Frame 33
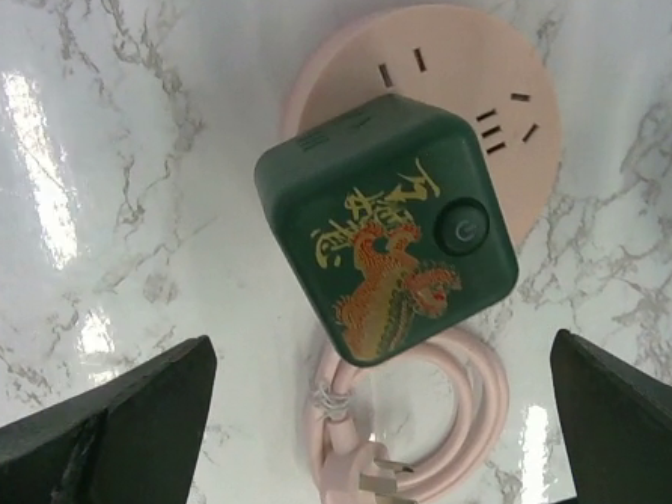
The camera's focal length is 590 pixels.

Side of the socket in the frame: right.
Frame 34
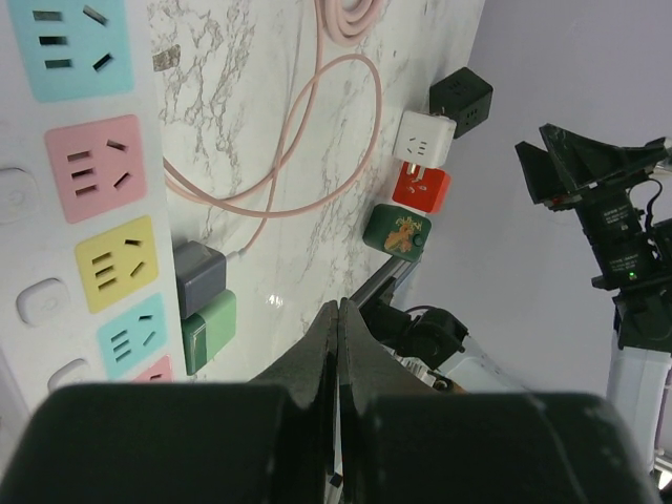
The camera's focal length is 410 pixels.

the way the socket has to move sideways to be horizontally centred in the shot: right.
